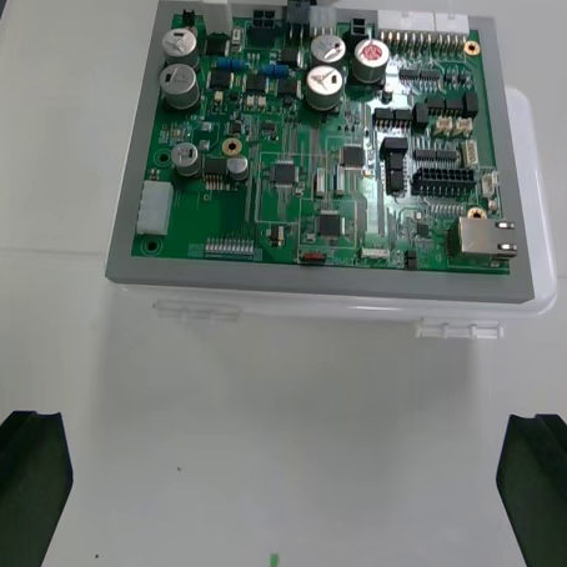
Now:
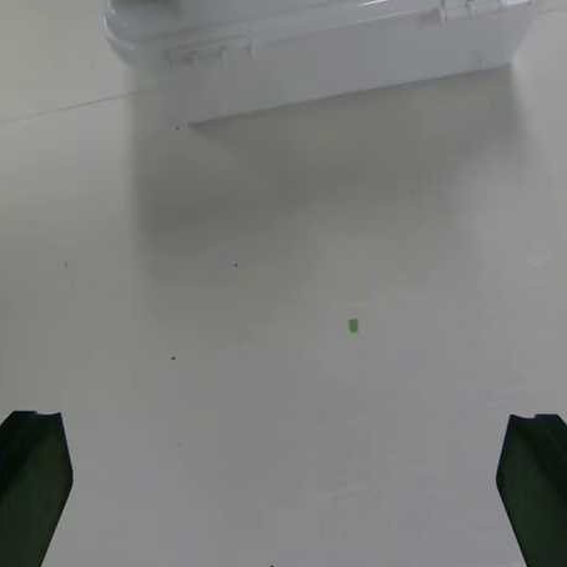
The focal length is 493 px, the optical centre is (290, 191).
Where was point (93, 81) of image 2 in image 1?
[82, 228]
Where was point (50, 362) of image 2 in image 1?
out of view
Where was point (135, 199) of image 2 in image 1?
[96, 370]
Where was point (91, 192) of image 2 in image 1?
[55, 352]
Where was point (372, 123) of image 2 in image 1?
[337, 347]
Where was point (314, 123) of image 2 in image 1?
[283, 333]
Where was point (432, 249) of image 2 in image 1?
[362, 496]
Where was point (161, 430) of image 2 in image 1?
out of view
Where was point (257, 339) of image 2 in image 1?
[181, 553]
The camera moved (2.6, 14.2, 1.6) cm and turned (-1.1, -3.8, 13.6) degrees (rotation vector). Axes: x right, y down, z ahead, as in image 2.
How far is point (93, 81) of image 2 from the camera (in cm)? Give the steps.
In image 1: (82, 228)
Lens distortion: small
Corrected for the turn = (82, 228) rotated by (1.1, 3.8, -13.6) degrees = (133, 261)
Parallax in y = 261 - 81 = 180 px
Pixels from centre = 261 - 191 = 70 px
Depth = (focal length · move down - pixels from centre · move ahead) / parallax = (493 · 14.2 - 70 · 1.6) / 180 = (7000.6 - 112) / 180 = 6888.6 / 180 = 38.3 cm
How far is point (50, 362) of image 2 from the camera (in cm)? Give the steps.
In image 1: out of view, so can't triangulate
Estimated depth ≈ 30.7 cm
